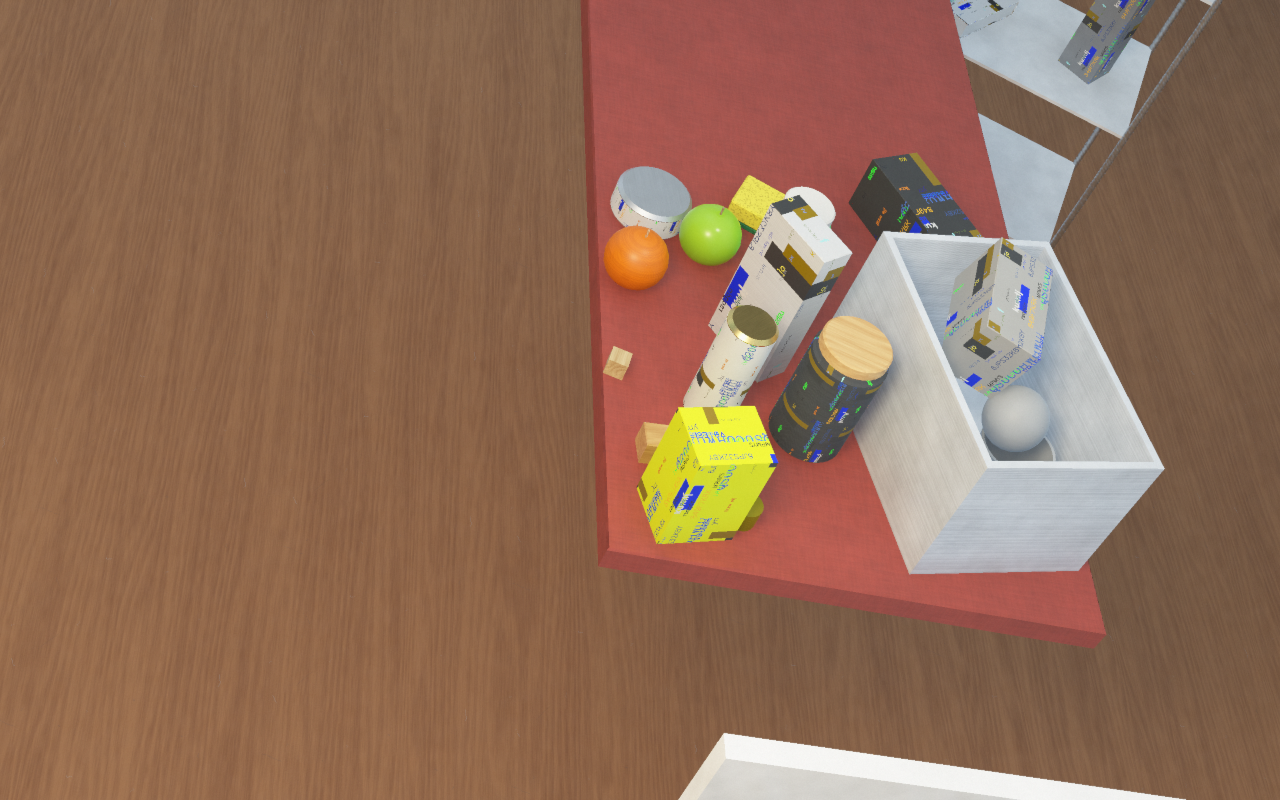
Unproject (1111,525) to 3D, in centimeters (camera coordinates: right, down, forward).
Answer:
(46.5, 12.4, 184.0)

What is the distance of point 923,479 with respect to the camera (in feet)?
5.897

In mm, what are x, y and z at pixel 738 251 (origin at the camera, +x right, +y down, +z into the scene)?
(108, -163, 2049)

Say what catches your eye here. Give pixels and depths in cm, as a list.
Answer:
- ball (1015, 419): 181.7 cm

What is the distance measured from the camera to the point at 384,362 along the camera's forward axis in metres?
2.993

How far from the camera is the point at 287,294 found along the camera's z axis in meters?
3.020

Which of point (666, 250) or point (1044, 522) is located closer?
point (1044, 522)

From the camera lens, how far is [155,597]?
2.575 meters

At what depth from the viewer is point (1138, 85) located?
3.195 metres

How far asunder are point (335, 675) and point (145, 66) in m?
1.258

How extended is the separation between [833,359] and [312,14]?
2.023 m

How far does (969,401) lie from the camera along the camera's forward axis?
2.007 m

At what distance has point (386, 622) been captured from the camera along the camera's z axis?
8.764 feet

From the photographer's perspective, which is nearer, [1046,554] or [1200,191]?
[1046,554]

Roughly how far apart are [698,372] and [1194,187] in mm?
2584

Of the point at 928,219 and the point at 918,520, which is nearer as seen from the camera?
the point at 918,520

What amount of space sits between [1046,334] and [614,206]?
1.566 feet

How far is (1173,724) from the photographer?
3038 mm
